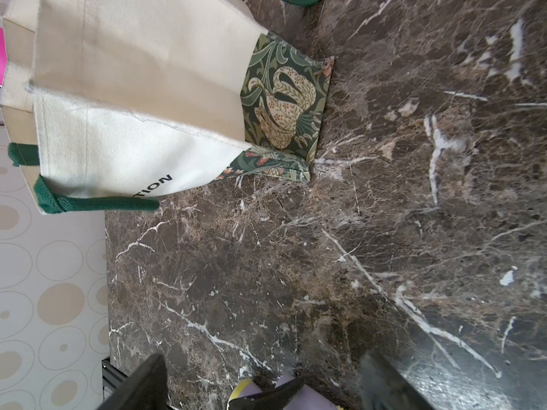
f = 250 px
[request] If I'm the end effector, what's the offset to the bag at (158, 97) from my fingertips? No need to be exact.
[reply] About 8 cm to the left, 8 cm up and 14 cm forward.
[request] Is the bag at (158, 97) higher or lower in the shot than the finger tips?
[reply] The bag at (158, 97) is higher in the shot.
